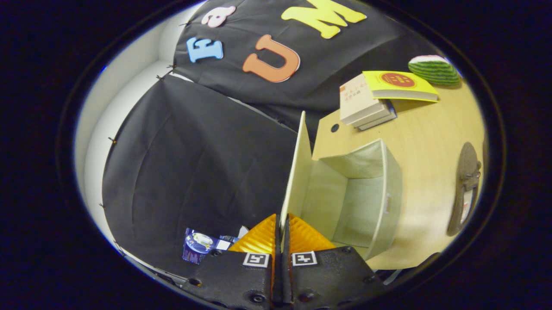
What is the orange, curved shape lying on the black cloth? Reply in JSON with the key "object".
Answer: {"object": "letter U"}
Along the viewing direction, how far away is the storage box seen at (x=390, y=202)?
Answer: Around 18.9 cm.
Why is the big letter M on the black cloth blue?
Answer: It isn't blue; the M is yellow.
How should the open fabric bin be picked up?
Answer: Grip one of its upper side walls.
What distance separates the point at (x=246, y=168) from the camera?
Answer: Around 95.9 cm.
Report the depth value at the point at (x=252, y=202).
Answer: Around 95.9 cm.
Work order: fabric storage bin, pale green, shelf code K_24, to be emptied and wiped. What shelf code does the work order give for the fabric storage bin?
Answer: K_24
